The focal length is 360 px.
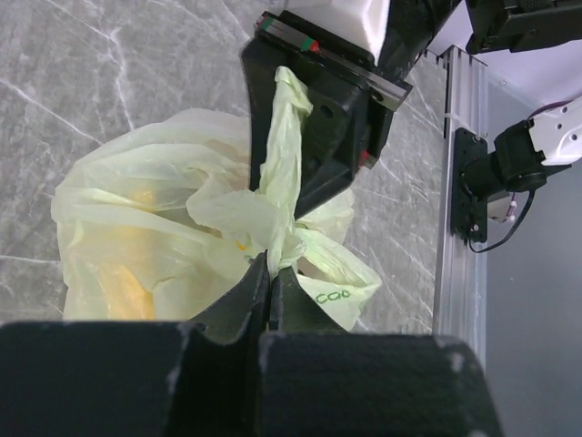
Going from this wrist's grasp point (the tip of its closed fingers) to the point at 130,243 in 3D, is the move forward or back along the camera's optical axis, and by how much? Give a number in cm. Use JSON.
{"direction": "forward", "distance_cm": 15.2}

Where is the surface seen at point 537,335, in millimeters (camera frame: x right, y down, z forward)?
(403, 186, 571)

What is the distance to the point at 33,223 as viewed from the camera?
338 mm

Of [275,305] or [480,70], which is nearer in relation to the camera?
[275,305]

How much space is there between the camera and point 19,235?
0.33m

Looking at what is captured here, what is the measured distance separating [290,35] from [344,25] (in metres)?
0.02

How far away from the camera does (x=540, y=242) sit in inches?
25.10

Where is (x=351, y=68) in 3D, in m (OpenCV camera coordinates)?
(0.026, -0.065, 0.152)

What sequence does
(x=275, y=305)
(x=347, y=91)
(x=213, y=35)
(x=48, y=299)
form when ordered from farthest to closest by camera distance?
1. (x=213, y=35)
2. (x=48, y=299)
3. (x=347, y=91)
4. (x=275, y=305)

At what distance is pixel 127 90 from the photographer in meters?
0.41

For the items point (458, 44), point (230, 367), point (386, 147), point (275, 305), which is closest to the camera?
point (230, 367)

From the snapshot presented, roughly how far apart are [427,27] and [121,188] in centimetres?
26.6

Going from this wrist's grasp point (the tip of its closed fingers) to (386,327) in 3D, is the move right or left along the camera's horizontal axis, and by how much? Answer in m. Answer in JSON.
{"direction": "right", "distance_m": 0.131}

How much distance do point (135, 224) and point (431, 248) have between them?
0.41 meters

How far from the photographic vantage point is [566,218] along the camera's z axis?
0.69 metres

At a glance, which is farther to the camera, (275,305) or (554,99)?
(554,99)

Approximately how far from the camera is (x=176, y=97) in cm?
43.1

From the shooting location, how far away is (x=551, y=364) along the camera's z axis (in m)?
0.56

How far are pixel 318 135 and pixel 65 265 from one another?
0.27 meters

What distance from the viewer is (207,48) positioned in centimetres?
46.8

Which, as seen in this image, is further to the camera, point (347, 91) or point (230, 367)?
point (347, 91)

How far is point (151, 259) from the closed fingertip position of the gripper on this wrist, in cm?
18.4

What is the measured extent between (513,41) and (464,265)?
1.346 feet

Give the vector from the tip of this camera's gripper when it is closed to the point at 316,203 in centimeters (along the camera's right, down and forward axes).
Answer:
(2.2, -2.8, 6.7)

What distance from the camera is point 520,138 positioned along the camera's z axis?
0.47 m

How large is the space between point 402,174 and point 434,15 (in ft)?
1.22

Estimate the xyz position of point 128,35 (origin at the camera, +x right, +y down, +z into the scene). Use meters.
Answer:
(-0.196, -0.226, 0.428)
